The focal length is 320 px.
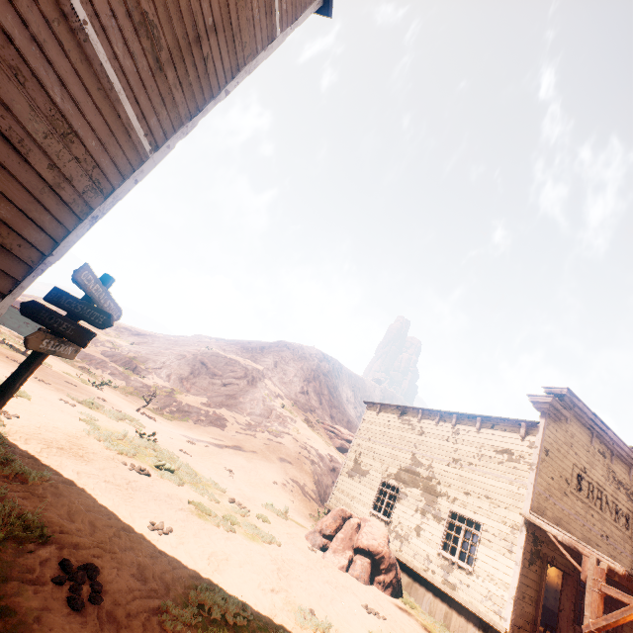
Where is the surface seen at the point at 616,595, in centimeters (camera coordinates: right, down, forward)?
(648, 603, 683)

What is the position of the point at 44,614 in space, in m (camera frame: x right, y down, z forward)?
(-2.56, 2.80, 2.97)

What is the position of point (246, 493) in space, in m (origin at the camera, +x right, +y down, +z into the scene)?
(-3.23, 8.17, 14.65)

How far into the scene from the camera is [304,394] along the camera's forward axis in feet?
172

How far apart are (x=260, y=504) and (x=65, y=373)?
16563 mm

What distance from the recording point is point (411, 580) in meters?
11.8

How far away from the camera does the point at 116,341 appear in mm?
46875

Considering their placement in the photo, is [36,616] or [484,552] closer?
[36,616]

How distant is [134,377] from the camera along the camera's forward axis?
113 ft

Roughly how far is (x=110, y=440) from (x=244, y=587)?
6833mm

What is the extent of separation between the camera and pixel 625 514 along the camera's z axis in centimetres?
1308

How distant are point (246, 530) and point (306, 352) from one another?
185ft

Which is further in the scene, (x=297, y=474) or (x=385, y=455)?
(x=297, y=474)

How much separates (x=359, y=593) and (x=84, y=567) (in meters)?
8.15

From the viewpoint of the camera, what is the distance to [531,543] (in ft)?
32.6

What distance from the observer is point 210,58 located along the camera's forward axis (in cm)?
514

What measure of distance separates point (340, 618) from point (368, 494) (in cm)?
955

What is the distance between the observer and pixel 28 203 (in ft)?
11.9

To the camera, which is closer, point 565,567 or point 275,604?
point 275,604

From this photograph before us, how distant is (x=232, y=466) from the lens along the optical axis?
19.3m

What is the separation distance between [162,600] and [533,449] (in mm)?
11882

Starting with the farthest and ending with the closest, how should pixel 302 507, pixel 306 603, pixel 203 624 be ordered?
pixel 302 507 > pixel 306 603 > pixel 203 624

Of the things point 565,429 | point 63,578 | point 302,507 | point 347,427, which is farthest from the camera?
point 347,427
